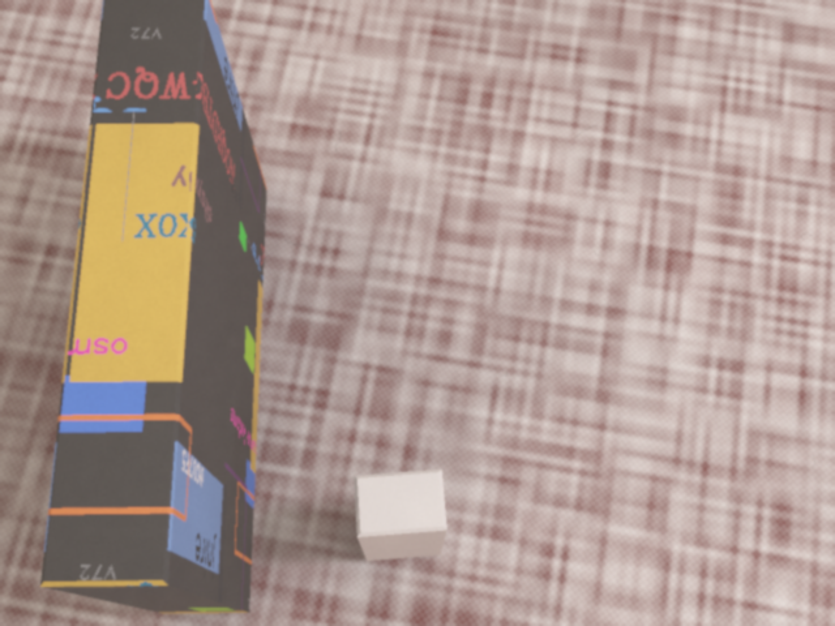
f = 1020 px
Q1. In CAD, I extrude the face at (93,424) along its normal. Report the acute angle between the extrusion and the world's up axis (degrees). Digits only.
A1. 0

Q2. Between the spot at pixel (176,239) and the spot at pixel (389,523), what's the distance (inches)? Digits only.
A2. 3.1

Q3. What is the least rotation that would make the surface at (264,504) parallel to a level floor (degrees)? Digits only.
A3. 0

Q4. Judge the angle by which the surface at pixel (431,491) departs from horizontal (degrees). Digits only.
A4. 0

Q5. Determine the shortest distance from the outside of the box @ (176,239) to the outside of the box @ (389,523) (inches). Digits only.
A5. 1.2

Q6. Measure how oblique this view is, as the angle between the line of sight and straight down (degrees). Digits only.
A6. 19

